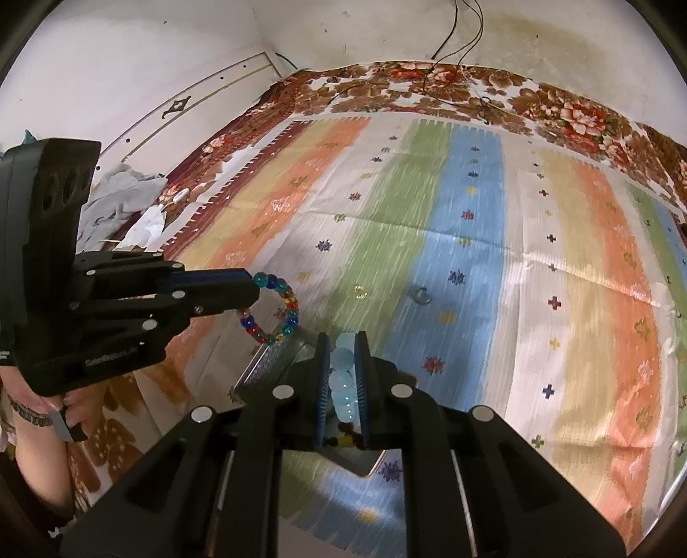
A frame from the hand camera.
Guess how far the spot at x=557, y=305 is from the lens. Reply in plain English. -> The spot at x=557, y=305 has a depth from the camera of 0.252 m.
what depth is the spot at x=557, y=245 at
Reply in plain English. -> Measured from the camera, the spot at x=557, y=245 is 0.298 m away.
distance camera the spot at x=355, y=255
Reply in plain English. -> Measured from the camera, the spot at x=355, y=255 is 0.364 m away.
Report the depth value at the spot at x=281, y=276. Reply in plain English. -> The spot at x=281, y=276 is at a depth of 0.362 m.
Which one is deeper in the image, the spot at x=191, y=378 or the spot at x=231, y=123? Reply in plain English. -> Looking at the spot at x=231, y=123 and the spot at x=191, y=378, the one further back is the spot at x=231, y=123.
